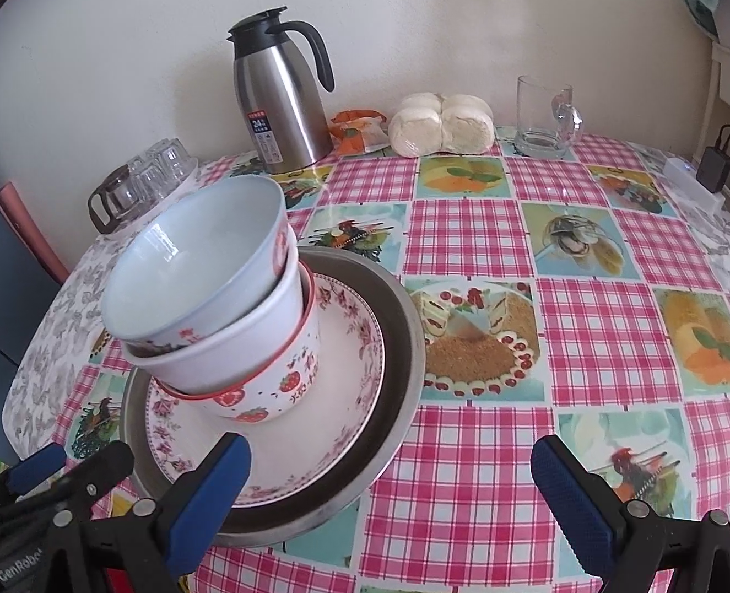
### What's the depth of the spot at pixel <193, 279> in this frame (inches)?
6.8 inches

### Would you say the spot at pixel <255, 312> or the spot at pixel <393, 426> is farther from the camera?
the spot at pixel <393, 426>

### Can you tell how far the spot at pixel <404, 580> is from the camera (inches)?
5.9 inches

